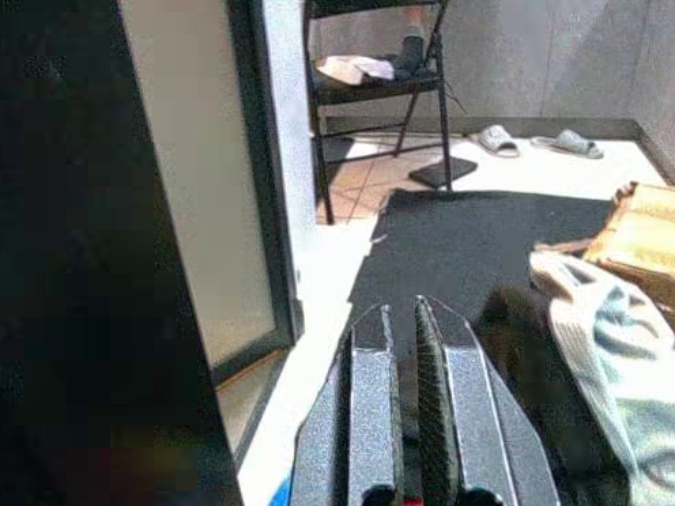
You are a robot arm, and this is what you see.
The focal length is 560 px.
I need to know which is nearer the camera, the surface at (x=294, y=201) or the surface at (x=478, y=463). Answer in JSON.
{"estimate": "surface at (x=478, y=463)"}
I need to know which is nearer the camera, the surface at (x=259, y=6) or the surface at (x=555, y=317). Answer in JSON.
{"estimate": "surface at (x=555, y=317)"}
Camera-to-surface at (x=629, y=407) range in cm? Answer in JSON.
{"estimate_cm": 26.6}
Estimate the camera's range to the surface at (x=674, y=367). [cm] Answer in JSON.
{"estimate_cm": 27.1}
What is the Euclidean distance between the surface at (x=259, y=6) and the surface at (x=674, y=367) in cm? Answer in JSON.
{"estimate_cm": 81.6}
How far does the surface at (x=543, y=418) lie from the point of view of this shot in cm? Answer in JSON.
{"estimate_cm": 29.1}
Compute the norm of the vector from the surface at (x=543, y=418) to the surface at (x=629, y=407). [cm] Answer in JSON.
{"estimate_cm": 4.2}
